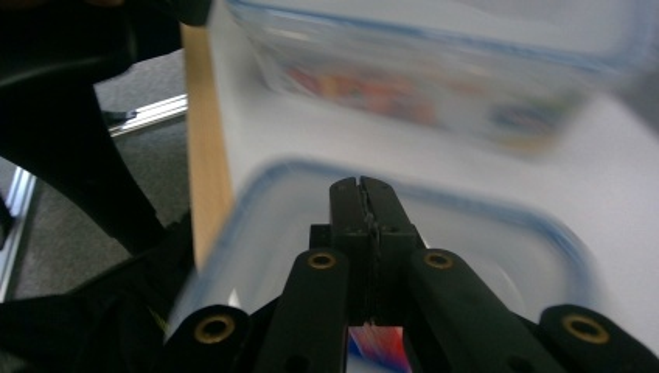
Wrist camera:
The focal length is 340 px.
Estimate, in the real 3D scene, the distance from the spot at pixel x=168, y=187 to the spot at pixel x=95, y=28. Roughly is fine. 80 cm or so.
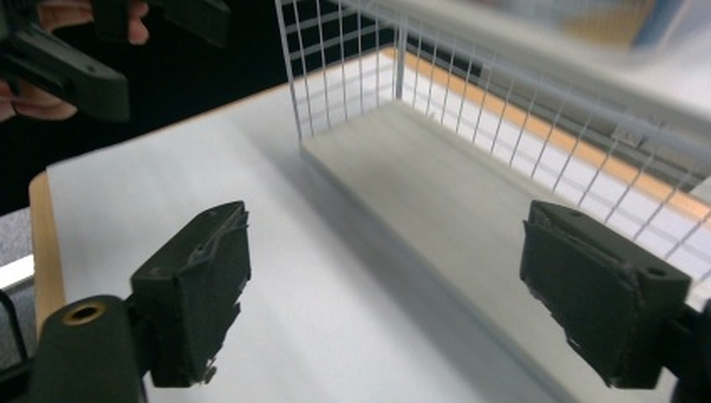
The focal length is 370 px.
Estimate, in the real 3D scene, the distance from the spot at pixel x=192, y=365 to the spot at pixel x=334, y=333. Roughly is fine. 22 cm or so.
